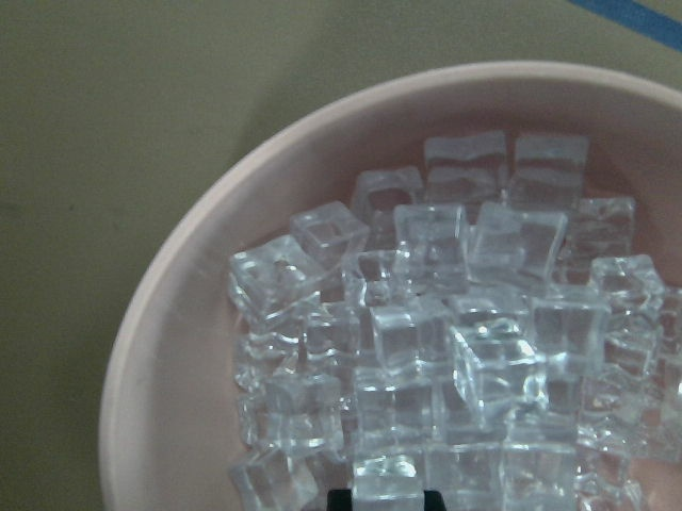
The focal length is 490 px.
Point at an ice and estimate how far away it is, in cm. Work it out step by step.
Position in the image: (515, 249)
Edge pixels: (473, 240), (556, 252)
Apparent size = √((556 − 473)² + (252 − 240)²) = 84 px
Real size ≈ 2.5 cm
Distance = focal length × real size / apparent size = 490 × 2.5 / 84 = 14.6 cm
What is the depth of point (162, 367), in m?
0.140
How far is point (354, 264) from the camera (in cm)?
16.5
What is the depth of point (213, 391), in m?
0.173
